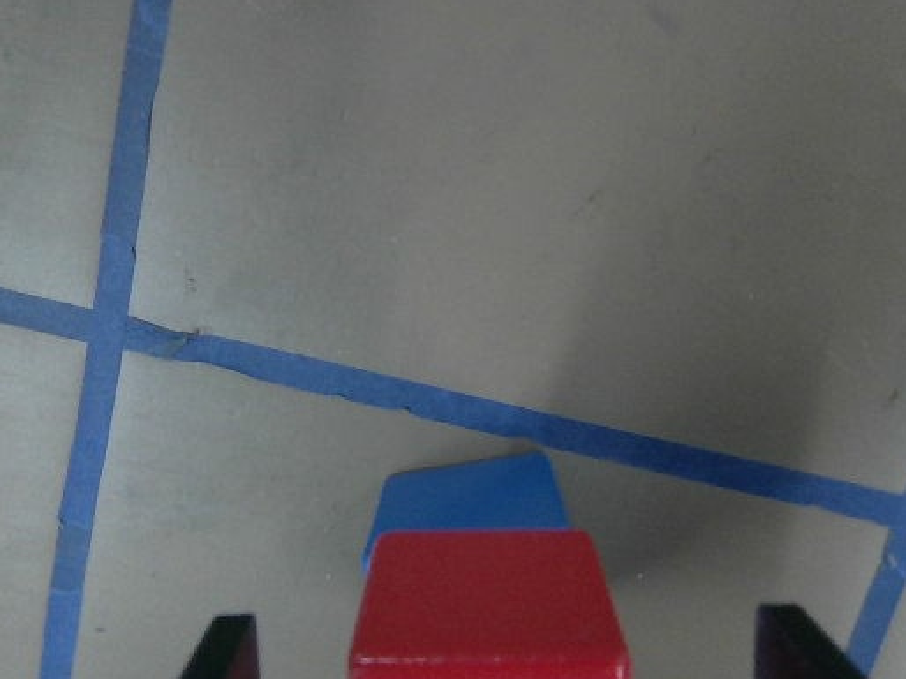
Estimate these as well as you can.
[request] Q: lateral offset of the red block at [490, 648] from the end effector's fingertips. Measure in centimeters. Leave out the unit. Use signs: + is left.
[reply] 0.3
